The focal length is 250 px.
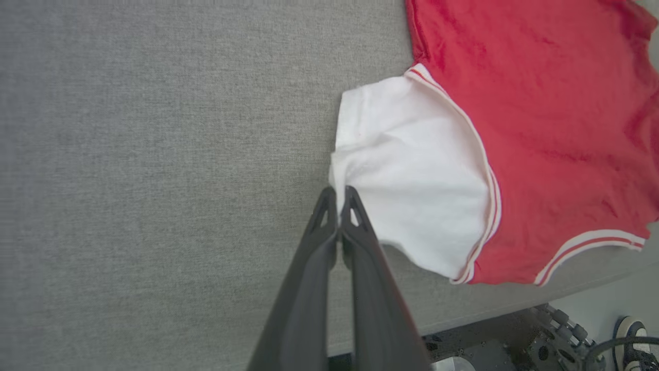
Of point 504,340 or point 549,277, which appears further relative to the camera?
point 504,340

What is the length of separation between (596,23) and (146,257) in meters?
0.454

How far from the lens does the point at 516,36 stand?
216mm

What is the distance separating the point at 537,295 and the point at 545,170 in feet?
0.360

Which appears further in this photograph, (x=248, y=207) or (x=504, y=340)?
(x=504, y=340)

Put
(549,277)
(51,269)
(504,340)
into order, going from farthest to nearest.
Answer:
(504,340)
(549,277)
(51,269)

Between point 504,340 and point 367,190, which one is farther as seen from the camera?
point 504,340

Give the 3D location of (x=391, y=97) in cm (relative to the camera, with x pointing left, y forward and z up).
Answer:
(-4.2, 16.8, 5.3)

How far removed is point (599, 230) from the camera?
216mm

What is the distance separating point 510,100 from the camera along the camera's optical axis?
0.670ft

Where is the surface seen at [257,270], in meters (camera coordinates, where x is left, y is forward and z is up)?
(0.044, 0.155, -0.058)

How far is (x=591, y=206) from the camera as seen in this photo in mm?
214

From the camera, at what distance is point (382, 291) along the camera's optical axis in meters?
0.063

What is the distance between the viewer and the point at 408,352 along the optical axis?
5.2 centimetres

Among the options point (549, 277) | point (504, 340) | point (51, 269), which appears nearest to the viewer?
point (51, 269)

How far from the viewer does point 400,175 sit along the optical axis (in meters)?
0.148

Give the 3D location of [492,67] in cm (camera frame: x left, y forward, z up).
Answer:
(-13.5, 20.3, 9.0)

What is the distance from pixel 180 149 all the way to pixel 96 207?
5.5 cm

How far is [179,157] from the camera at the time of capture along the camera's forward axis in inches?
5.77

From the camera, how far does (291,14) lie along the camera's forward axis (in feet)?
0.560

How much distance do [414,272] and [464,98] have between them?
0.137m

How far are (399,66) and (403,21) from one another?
0.126 feet

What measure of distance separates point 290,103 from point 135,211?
11.1cm
